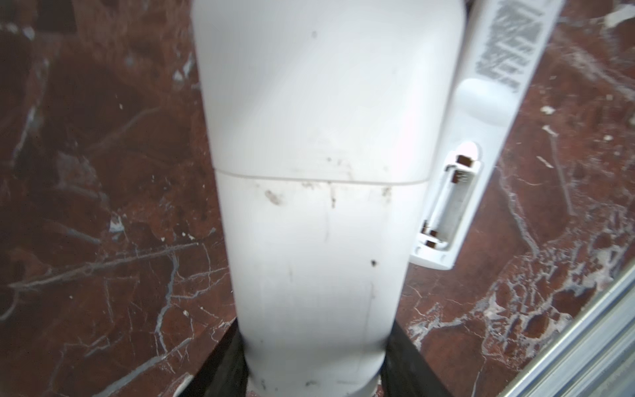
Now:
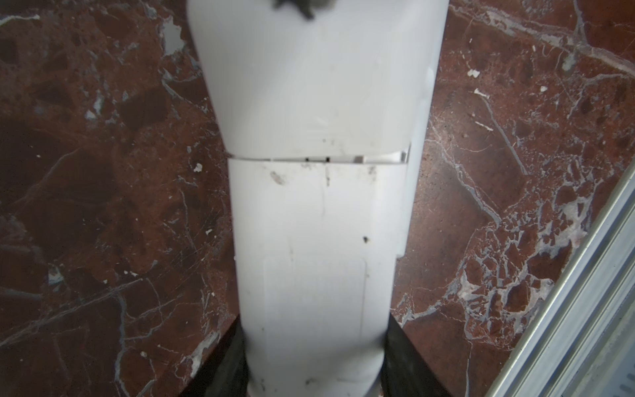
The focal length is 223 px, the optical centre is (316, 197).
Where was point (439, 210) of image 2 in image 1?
[485, 233]
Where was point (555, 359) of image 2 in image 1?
[555, 386]
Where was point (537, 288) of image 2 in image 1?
[555, 320]
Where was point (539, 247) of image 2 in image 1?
[567, 284]
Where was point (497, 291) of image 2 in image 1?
[519, 316]
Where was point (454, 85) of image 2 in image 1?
[526, 118]
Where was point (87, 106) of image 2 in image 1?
[177, 67]
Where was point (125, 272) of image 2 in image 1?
[183, 234]
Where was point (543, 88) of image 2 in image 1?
[608, 137]
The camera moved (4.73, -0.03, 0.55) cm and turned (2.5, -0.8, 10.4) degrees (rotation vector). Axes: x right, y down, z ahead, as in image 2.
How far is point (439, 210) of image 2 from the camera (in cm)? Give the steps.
In image 1: (485, 233)
Lens distortion: small
Corrected for the turn = (485, 233) rotated by (-2.5, 0.8, -10.4) degrees = (496, 211)
Parallax in x = 496 - 439 = 57 px
Pixels from centre = 496 - 316 = 180 px
Depth = (focal length * move right - pixels from centre * move ahead) / parallax = (223 * 4.73 - 180 * 0.55) / 57 = (1054.79 - 99) / 57 = 955.79 / 57 = 16.8 cm
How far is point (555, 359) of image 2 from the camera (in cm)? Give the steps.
In image 1: (555, 386)
Lens distortion: small, but non-square pixels can throw off triangulation
Depth ≈ 19.3 cm
